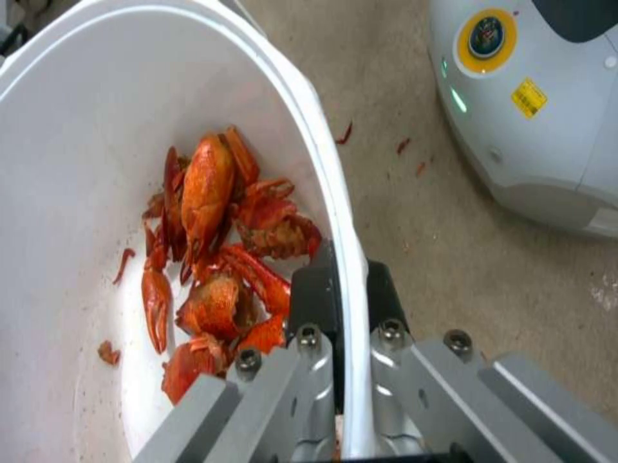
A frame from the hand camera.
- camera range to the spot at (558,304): 63 centimetres
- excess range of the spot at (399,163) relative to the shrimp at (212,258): 63 centimetres
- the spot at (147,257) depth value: 21 centimetres
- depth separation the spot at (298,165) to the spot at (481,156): 42 centimetres
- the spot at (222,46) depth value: 14 centimetres
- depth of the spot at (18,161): 16 centimetres
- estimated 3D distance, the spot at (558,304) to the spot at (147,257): 74 centimetres
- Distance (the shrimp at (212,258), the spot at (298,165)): 7 centimetres
